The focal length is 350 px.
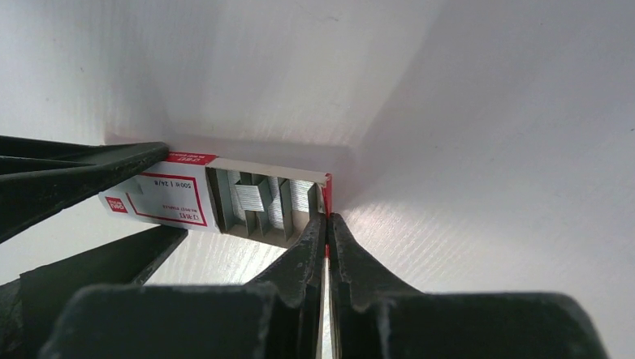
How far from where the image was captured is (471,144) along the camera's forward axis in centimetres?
12.6

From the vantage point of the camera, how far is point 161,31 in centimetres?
14.2

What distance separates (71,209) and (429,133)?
8.42 inches

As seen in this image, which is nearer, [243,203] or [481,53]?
[481,53]

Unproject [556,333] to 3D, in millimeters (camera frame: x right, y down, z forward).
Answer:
(22, 14, 30)

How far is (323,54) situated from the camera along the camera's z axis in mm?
126

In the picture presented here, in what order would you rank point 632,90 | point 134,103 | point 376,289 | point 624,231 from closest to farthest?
1. point 376,289
2. point 632,90
3. point 624,231
4. point 134,103

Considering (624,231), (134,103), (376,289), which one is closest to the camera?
(376,289)

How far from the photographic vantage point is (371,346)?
3.6 cm

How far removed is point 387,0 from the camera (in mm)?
112

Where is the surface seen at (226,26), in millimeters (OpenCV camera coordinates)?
(-34, -58, 133)

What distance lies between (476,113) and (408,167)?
0.105 ft

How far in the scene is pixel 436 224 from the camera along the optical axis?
5.72 inches

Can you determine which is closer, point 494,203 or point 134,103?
point 494,203

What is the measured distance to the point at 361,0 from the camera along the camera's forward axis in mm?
114

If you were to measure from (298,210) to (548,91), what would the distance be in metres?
0.10

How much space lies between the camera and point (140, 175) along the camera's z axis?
0.537ft

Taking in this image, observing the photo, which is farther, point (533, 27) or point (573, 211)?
point (573, 211)

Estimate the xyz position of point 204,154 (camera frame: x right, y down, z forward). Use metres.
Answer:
(-0.053, -0.012, 0.165)

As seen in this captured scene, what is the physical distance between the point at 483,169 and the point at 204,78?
0.12m

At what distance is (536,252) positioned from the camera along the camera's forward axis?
0.14 m

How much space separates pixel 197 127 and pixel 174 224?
0.05 metres

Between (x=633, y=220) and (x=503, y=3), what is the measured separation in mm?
91
